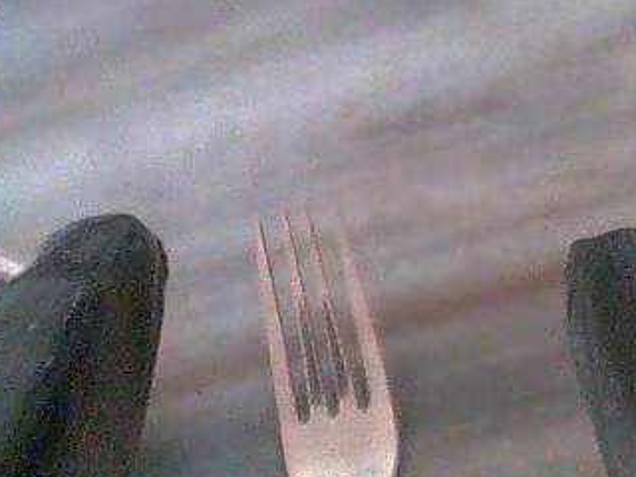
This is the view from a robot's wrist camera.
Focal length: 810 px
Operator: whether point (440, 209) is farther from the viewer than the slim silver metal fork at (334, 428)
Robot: Yes.
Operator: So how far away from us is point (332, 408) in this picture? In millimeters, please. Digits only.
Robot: 149
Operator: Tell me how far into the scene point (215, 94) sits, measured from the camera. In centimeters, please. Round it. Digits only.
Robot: 26
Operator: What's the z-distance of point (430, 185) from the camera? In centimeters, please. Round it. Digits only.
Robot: 19
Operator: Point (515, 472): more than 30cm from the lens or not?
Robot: No.
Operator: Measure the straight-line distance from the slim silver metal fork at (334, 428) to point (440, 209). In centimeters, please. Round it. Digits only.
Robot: 6
